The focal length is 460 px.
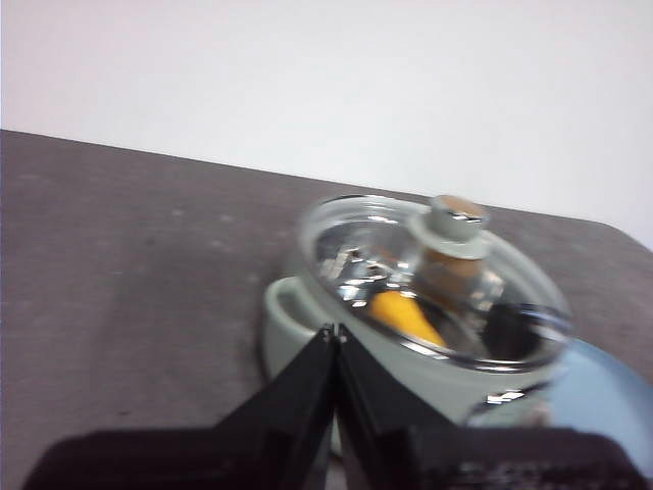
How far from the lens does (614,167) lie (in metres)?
1.074

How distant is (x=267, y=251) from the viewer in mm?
606

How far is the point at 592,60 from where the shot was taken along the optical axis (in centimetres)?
90.1

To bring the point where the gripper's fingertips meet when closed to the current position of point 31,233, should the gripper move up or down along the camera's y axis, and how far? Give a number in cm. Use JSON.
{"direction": "up", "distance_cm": 4.0}

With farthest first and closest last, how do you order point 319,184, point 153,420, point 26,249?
point 319,184 > point 26,249 > point 153,420

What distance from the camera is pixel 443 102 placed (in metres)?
0.878

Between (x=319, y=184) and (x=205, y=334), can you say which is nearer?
(x=205, y=334)

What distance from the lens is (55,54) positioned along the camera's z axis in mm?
664

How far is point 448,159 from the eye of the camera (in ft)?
3.124

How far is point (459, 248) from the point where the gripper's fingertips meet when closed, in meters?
0.247

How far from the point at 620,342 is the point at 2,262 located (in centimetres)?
75.8

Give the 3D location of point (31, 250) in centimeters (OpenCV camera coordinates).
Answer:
(-31.3, 0.5, 48.1)

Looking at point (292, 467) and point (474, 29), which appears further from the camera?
point (474, 29)

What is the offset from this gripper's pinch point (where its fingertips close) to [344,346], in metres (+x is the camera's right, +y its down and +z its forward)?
(0.003, -0.002, -0.019)

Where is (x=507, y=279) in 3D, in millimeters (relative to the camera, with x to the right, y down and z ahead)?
(169, 33, 454)

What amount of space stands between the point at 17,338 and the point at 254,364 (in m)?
0.195

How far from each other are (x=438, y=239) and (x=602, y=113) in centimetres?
82.9

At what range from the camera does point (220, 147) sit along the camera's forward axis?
0.810 meters

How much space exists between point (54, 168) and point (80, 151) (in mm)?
75

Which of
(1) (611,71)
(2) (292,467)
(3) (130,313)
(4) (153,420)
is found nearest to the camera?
(2) (292,467)

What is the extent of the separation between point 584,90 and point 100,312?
954 mm

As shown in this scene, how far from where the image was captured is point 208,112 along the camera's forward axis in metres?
0.772

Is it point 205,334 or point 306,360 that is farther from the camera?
point 205,334

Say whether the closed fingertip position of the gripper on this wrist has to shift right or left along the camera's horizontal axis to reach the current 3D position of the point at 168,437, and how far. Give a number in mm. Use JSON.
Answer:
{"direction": "left", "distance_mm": 20}

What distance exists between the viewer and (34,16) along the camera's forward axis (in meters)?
0.632

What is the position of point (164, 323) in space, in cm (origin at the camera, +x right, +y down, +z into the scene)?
(-16.2, 7.4, 44.4)

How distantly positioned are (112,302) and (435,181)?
701 mm
